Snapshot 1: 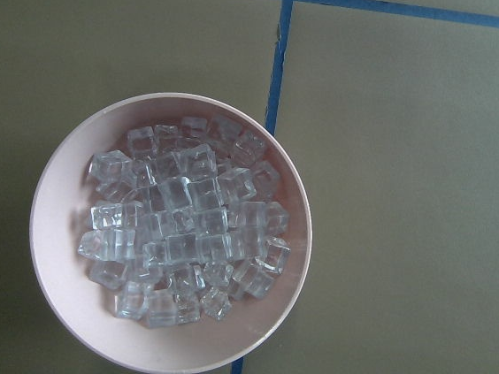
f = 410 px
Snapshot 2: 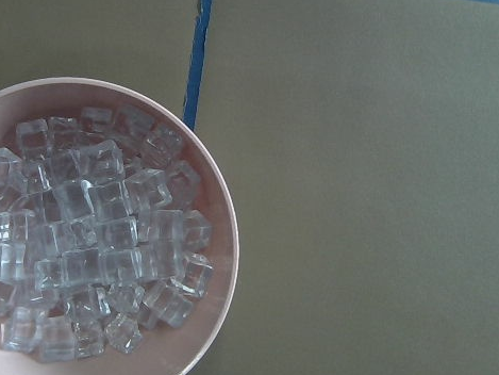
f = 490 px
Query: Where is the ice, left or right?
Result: Left
